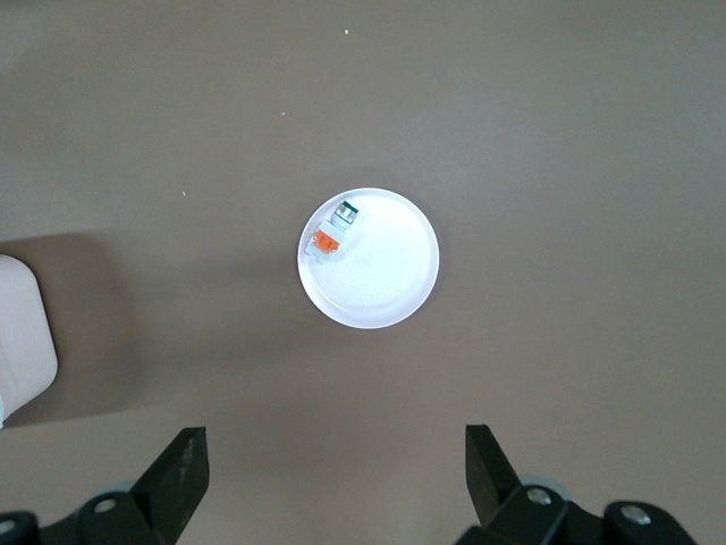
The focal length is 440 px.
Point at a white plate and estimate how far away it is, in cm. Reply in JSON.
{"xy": [377, 281], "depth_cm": 59.3}
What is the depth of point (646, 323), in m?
0.604
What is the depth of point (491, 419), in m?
0.622
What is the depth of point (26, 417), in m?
0.620
